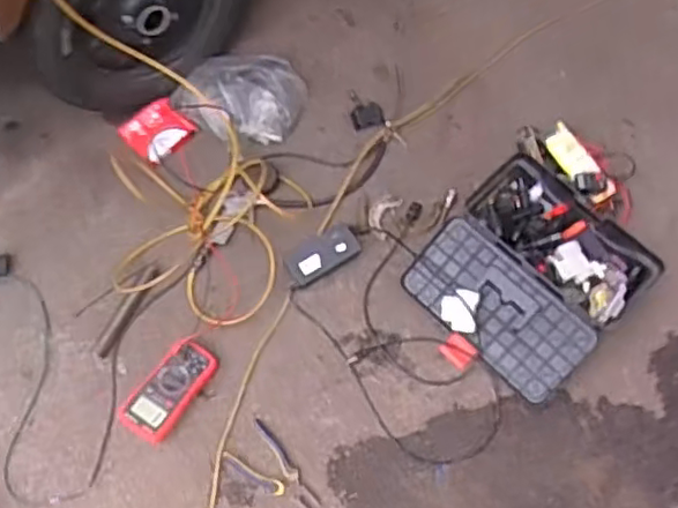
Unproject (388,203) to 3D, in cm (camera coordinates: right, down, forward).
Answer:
(10.0, -10.1, 147.4)

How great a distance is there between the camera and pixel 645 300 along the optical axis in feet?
4.45

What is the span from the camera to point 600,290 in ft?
4.24

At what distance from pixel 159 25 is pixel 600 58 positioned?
92.8 centimetres

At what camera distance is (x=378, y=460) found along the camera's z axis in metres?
1.30

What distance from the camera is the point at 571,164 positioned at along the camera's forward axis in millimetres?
1446

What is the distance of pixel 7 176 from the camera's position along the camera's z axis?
1.53m

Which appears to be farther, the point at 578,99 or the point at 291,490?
the point at 578,99

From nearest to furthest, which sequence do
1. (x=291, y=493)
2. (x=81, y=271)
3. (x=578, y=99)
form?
(x=291, y=493) < (x=81, y=271) < (x=578, y=99)

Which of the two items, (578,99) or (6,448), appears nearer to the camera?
(6,448)

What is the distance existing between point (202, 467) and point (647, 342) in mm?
848

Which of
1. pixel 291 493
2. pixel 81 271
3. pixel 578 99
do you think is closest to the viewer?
pixel 291 493

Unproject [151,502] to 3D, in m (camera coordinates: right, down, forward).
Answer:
(-0.324, 0.431, 1.272)

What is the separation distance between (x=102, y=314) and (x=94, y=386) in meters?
0.13

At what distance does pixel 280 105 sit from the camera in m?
1.52

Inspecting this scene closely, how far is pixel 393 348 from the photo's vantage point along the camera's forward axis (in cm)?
137.8

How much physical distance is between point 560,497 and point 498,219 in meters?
0.51

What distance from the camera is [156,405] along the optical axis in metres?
1.31

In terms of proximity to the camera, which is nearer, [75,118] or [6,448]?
[6,448]

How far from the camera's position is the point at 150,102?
5.119 feet

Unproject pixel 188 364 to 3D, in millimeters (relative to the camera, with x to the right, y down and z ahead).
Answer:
(-274, 201, 1340)

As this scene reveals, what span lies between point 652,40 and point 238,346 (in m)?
1.10

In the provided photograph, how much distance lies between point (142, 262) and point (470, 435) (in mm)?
697
